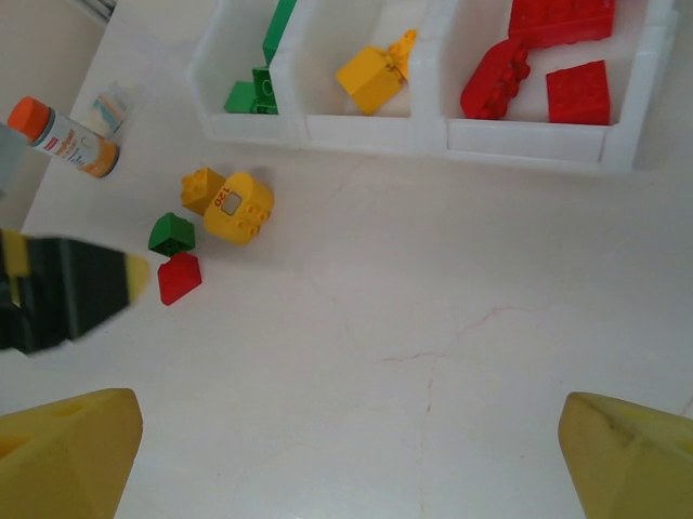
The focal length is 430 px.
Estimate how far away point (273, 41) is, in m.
0.413
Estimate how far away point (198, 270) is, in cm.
41.0
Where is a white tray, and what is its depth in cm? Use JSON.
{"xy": [422, 123], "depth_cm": 28.0}
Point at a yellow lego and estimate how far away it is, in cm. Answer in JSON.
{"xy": [236, 215], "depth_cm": 36.7}
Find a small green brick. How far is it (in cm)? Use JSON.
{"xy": [171, 237], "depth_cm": 40.2}
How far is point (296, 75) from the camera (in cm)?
32.6
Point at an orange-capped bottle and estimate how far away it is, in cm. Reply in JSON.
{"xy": [54, 134], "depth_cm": 48.9}
